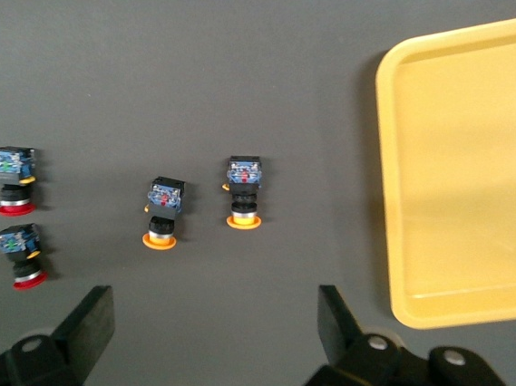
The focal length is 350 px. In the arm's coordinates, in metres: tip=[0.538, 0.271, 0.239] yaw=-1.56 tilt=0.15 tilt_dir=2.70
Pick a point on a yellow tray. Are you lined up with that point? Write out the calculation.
Yellow tray: pixel (448, 86)
Going straight down, the gripper lands at: (233, 177)
Offset right in the picture ≈ 0.222 m
Offset up in the picture ≈ 0.096 m
Picture right, in the arm's axes = (cos(yaw), sin(yaw)) = (cos(-1.56), sin(-1.56)) = (0.011, -1.000)
Picture up, in the arm's axes = (-sin(yaw), cos(yaw)) = (1.000, 0.011)
Move = offset right × picture right + offset up × picture up = 0.222 × (0.011, -1.000) + 0.096 × (1.000, 0.011) = (0.098, -0.221) m
Goal = tip + move = (0.538, 0.271) + (0.098, -0.221) = (0.636, 0.050) m
Distance to move = √(0.098² + (-0.221)²) = 0.242 m
Lined up (within 0.02 m)? 0.242 ≥ 0.02, so no
